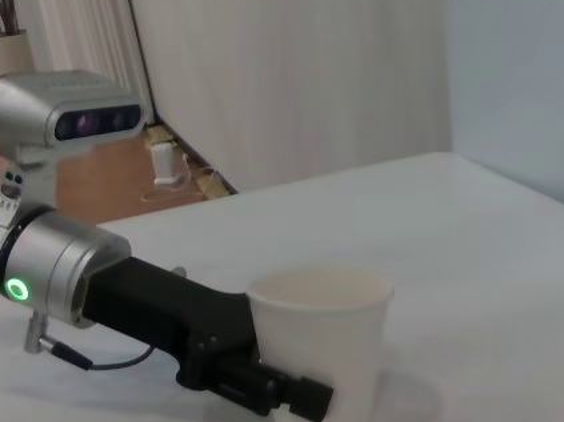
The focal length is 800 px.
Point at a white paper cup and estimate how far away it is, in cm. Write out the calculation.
Location: (319, 316)
Edge pixels: (262, 356), (380, 356)
Apparent size = 380 - 262 = 118 px
Actual size ≈ 6.2 cm
Distance from the camera = focal length · actual size / apparent size = 800 · 6.2 / 118 = 42.0 cm
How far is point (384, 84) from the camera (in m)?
1.220
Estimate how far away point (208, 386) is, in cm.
42.0
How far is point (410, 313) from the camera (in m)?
0.576
